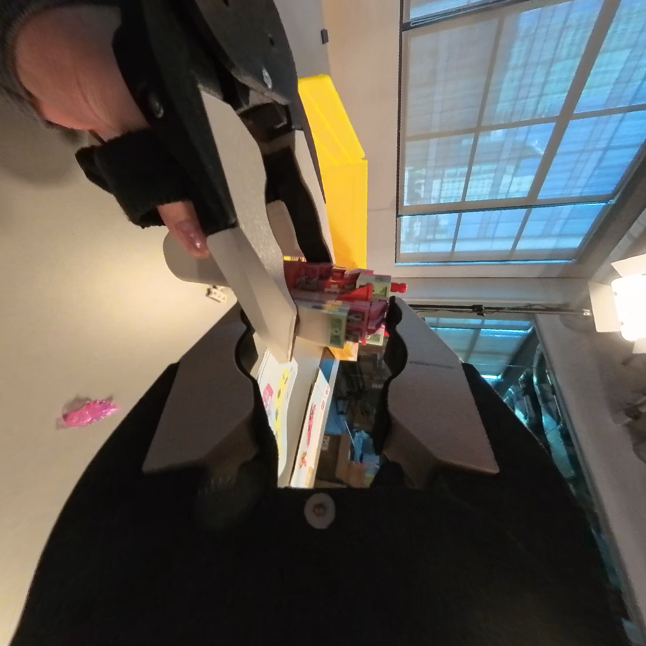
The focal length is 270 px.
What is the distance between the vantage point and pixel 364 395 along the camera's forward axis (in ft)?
13.49

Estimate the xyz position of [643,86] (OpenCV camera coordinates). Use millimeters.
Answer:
(2441, -1801, 2062)

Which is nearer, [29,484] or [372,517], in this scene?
[372,517]

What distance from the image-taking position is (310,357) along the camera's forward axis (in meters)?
0.56

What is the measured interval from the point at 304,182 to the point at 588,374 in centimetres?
376.1

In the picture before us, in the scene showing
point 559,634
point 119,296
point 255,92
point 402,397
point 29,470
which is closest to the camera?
point 559,634

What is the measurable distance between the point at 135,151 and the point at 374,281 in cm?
10.7

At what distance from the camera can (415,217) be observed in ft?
10.66

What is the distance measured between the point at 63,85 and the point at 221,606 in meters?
0.16

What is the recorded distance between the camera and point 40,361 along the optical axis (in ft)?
0.47

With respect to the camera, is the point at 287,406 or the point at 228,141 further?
the point at 287,406

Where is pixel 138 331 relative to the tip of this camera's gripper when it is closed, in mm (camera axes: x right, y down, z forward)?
(-132, 20, 41)

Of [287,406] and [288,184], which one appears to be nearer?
[288,184]

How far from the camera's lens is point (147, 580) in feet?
0.14

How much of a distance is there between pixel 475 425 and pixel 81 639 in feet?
0.27

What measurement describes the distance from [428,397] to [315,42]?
27.48 inches

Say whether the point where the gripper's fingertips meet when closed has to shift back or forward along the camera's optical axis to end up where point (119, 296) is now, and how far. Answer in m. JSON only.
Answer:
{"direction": "forward", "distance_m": 0.028}

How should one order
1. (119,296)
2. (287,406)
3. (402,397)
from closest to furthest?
(402,397), (119,296), (287,406)

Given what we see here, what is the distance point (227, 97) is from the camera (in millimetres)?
103

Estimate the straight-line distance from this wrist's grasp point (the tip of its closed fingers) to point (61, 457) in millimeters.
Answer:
173

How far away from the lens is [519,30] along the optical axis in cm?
197.2

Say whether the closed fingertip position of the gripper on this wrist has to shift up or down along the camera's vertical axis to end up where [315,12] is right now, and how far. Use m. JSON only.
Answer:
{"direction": "up", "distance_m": 0.560}

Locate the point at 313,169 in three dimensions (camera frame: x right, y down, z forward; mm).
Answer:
(-5, -88, 155)

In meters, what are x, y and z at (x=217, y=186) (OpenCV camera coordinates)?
(-0.034, -0.044, 0.087)

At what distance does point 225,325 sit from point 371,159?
3190 millimetres

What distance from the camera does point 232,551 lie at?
0.148 ft

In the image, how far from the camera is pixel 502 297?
10.914 ft
